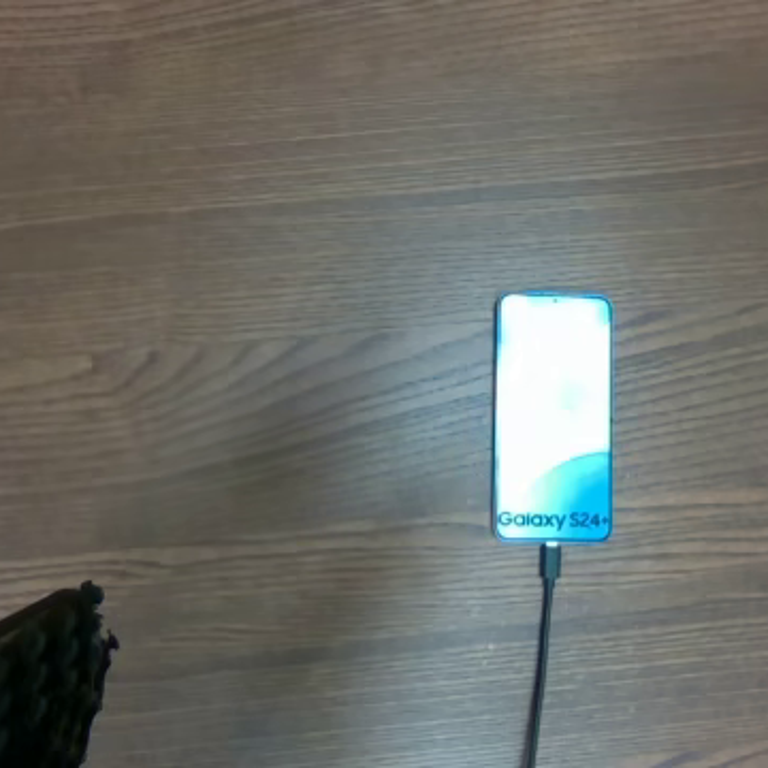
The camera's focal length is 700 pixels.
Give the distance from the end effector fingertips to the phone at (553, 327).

About 369 millimetres.

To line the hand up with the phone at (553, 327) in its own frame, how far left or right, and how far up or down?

77 millimetres to the right, 92 millimetres down.

